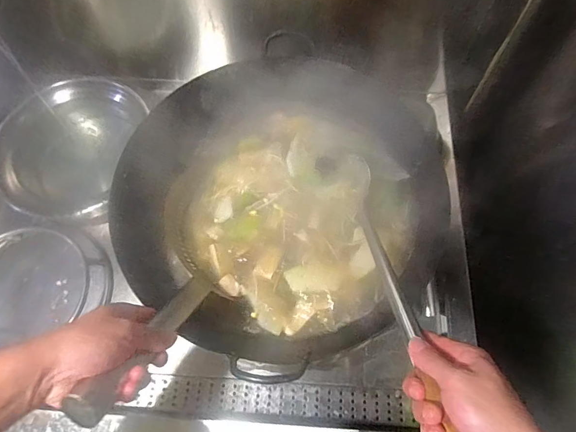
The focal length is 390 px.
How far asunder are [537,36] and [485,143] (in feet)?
0.768

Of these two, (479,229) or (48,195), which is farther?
(479,229)

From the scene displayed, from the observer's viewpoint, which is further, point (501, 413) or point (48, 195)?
point (48, 195)

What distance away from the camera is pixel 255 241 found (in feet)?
1.949

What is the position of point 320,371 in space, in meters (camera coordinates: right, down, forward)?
(0.055, 0.261, 0.653)

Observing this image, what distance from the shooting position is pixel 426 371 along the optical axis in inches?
14.19

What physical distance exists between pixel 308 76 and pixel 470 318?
1.636 feet

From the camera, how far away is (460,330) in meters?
0.654

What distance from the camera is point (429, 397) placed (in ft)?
1.164

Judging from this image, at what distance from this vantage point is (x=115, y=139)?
2.505ft

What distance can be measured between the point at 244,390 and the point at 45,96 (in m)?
0.647

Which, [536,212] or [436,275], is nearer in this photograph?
[436,275]

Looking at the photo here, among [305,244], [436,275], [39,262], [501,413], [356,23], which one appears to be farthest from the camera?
[356,23]

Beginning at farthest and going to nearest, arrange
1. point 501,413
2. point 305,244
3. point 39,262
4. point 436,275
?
point 39,262, point 436,275, point 305,244, point 501,413

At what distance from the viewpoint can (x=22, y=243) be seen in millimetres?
749

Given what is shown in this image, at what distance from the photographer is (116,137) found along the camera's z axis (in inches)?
30.02

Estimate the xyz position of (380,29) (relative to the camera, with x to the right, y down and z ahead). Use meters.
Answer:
(0.204, -0.410, 0.842)

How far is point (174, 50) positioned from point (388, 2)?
0.516m

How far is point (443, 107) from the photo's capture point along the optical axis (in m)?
0.824

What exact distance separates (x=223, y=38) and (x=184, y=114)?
0.424m

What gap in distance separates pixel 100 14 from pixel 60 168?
0.367 meters

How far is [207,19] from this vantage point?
92.3 centimetres

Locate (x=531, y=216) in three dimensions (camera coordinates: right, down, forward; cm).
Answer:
(51.7, 0.2, 80.8)
